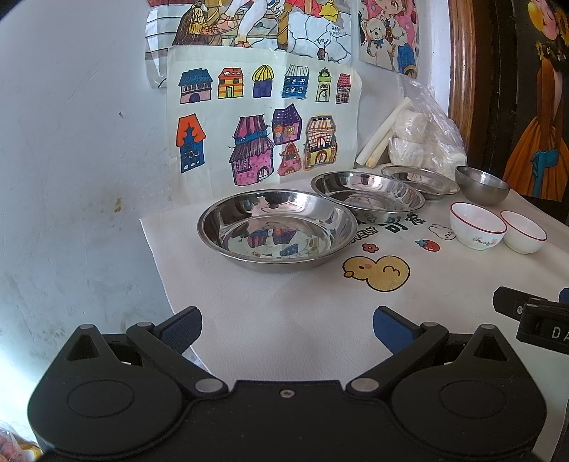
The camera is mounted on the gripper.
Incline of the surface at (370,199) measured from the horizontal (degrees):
3 deg
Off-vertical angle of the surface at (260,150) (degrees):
1 deg
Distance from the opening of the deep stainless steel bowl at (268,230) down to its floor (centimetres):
3.1 cm
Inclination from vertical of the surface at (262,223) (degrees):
78 deg
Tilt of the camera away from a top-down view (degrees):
61 deg
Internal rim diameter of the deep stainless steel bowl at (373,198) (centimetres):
14.7 cm
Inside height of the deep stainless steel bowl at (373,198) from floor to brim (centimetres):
2.1 cm
